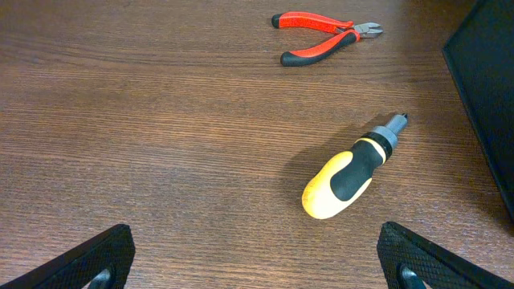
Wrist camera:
Query: What's nearer the camera in this picture, the screwdriver or the pliers? Answer in a sentence.
Result: The screwdriver is closer to the camera.
